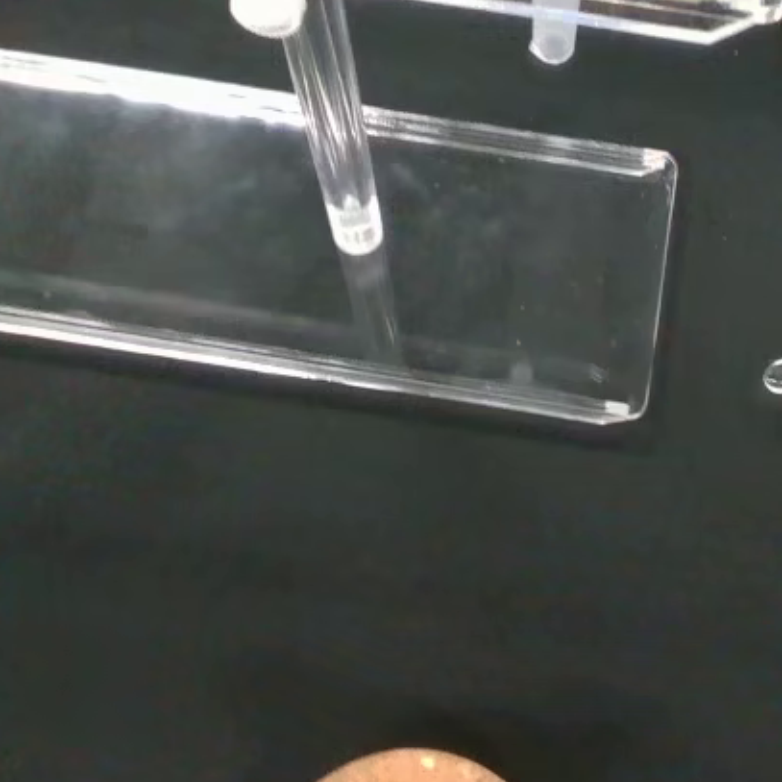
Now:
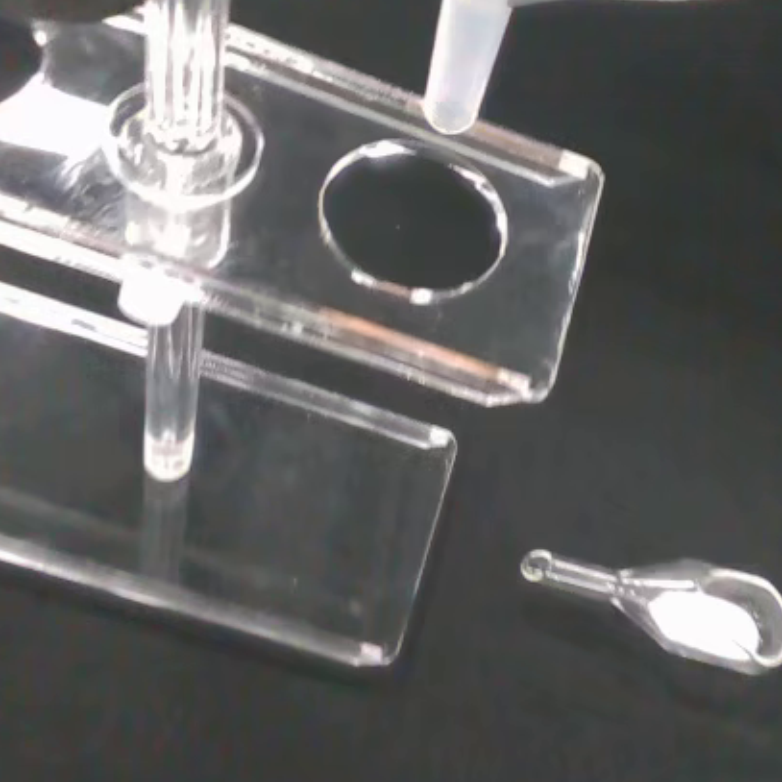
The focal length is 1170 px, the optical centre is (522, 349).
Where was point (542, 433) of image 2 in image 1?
[779, 214]
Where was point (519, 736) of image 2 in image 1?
[779, 576]
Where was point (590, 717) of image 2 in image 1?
out of view
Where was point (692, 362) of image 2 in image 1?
out of view
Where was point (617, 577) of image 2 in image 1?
out of view
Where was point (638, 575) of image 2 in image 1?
out of view
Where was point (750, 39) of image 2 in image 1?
out of view
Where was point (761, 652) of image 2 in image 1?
out of view
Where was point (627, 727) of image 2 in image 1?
out of view
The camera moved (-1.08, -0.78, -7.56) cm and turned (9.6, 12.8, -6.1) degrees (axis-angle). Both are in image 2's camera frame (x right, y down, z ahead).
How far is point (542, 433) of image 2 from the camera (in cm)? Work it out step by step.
Same point in image 1: (779, 214)
Lens distortion: small
Without the rotation = (779, 214) rotated by (-9.6, -12.8, 6.1) degrees = (515, 426)
Disparity in x = 515 - 542 = -27 px
Pixels from centre = 515 - 522 = -7 px
Depth = (focal length × move right - pixels from centre × move ahead) / disparity = (1170 × (-1.08) - (-7) × (-7.56)) / (-27) = (-1263.6 - 52.92) / (-27) = -1316.52 / (-27) = 48.8 cm
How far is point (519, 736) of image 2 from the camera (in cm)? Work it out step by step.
Same point in image 1: (779, 576)
Lens distortion: small
Without the rotation = (779, 576) rotated by (-9.6, -12.8, 6.1) degrees = (483, 794)
Disparity in y = 794 - 736 = 58 px
Pixels from centre = 794 - 349 = 445 px
Depth = (focal length × move down - pixels from centre × move ahead) / disparity = (1170 × (-0.78) - 445 × (-7.56)) / 58 = (-912.6 - (-3364.2)) / 58 = 2451.6 / 58 = 42.3 cm
